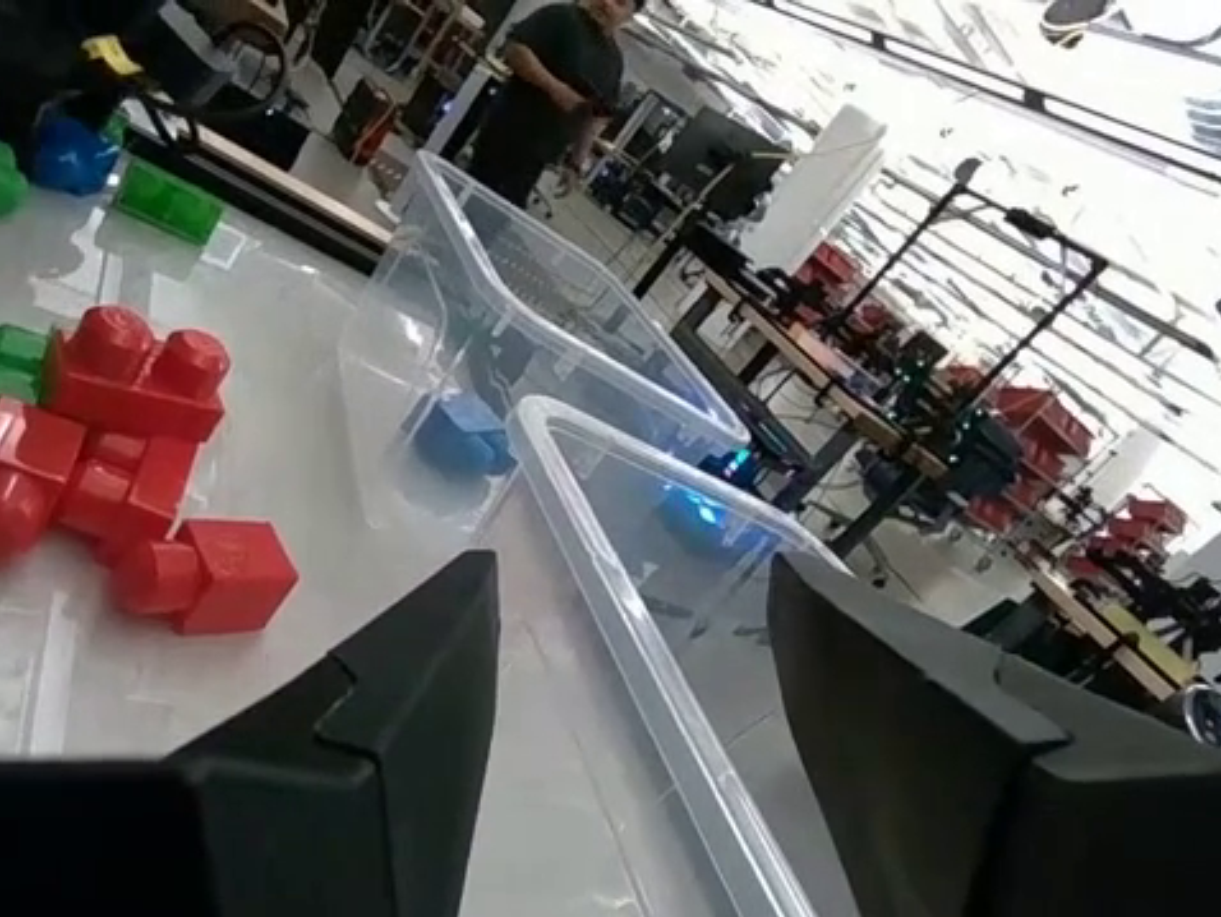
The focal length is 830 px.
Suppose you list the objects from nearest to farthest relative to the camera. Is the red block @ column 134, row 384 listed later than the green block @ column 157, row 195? no
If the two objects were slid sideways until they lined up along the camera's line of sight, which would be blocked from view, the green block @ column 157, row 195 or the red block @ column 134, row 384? the green block
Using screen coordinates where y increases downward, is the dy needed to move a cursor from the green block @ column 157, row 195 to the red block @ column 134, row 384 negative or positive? positive
